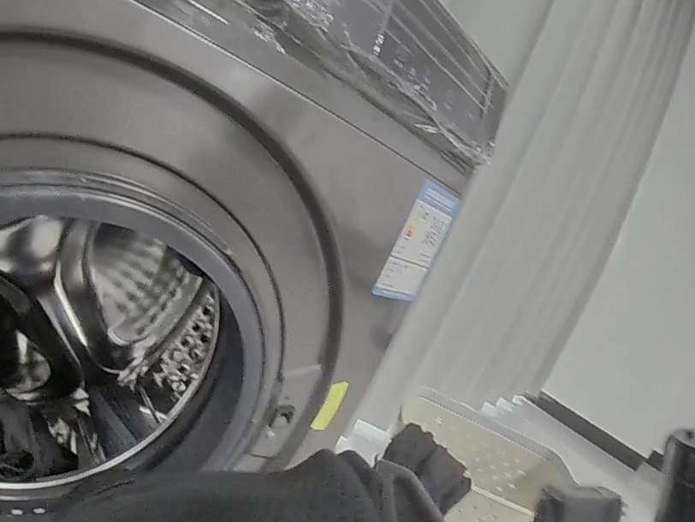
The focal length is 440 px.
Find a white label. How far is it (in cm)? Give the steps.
Location: (427, 225)
Edges: (390, 298), (445, 190)
Apparent size = √((445 - 390)² + (298 - 190)²) = 121 px
Real size ≈ 11.3 cm
Depth = focal length · real size / apparent size = 440 · 11.3 / 121 = 41.1 cm
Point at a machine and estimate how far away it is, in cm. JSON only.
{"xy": [68, 143], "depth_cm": 20.2}
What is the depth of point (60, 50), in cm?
17.9
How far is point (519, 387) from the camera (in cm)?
207.4
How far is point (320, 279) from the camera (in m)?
0.35
